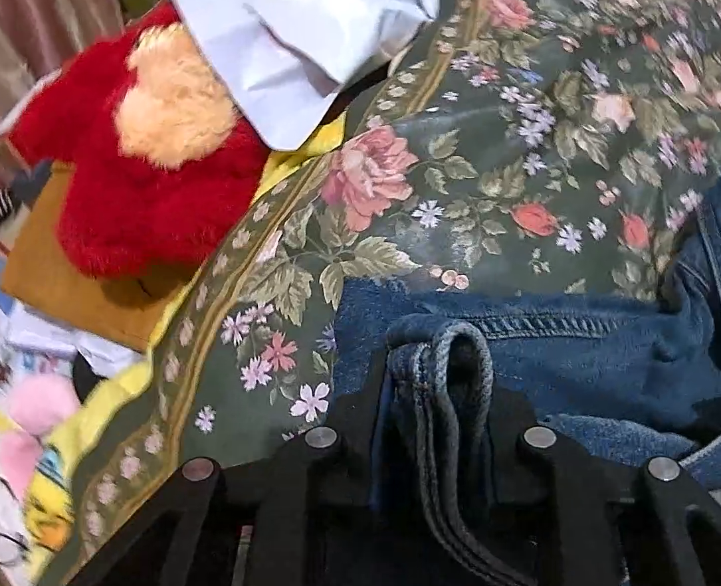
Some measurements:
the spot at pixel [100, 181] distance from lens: 24.7 cm
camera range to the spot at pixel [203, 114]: 26.8 cm
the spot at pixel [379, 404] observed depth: 9.4 cm
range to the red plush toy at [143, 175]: 25.7 cm
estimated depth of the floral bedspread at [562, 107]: 19.8 cm
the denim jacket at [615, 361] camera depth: 14.6 cm
